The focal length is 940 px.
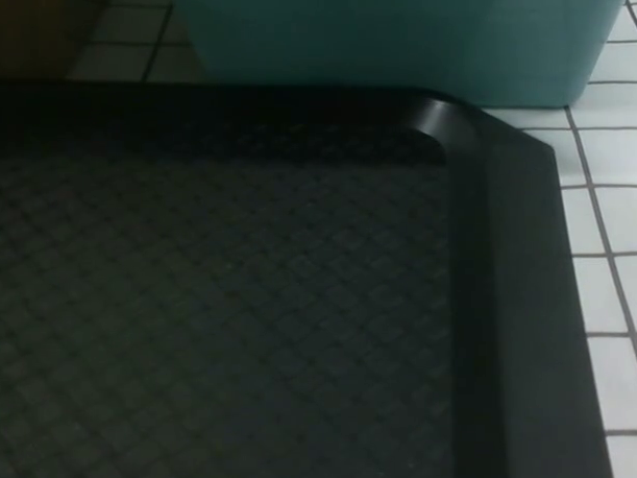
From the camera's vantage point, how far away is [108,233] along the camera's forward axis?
1.147ft

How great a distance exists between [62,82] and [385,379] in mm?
211

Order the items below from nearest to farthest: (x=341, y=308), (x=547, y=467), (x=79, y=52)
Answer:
(x=547, y=467), (x=341, y=308), (x=79, y=52)

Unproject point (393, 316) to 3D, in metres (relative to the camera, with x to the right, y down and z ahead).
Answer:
(0.024, 0.025, 0.307)

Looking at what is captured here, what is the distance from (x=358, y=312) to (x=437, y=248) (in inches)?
1.63

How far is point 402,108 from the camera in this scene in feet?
1.273

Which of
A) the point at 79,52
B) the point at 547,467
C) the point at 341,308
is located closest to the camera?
the point at 547,467

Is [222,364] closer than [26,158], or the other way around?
[222,364]

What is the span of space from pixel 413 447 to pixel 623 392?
6.7cm

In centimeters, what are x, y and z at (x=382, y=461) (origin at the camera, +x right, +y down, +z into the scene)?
(1.8, 6.2, 26.3)

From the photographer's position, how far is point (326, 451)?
0.267 meters

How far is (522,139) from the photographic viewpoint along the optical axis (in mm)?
339

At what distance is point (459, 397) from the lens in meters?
0.278

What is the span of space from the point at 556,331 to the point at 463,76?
157 mm

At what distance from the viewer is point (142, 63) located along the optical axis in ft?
1.477

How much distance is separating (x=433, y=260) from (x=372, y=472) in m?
0.091

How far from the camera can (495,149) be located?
0.339 meters

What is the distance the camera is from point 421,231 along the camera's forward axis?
340 millimetres

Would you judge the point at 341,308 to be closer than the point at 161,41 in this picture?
Yes

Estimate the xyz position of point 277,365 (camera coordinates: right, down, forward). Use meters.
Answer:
(-0.012, 0.039, 0.294)

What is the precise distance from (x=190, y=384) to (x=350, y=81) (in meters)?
0.164

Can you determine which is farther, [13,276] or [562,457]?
[13,276]

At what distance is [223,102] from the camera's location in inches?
15.77
